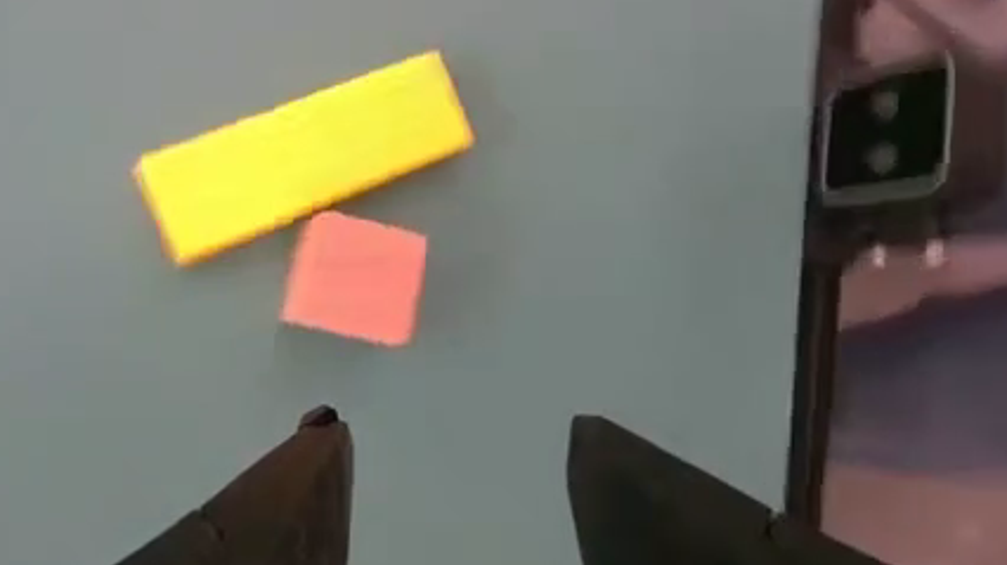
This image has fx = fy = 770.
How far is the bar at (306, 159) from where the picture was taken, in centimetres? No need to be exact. 21cm.
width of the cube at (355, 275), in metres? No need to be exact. 0.04m.
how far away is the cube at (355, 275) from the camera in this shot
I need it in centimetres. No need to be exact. 20cm.
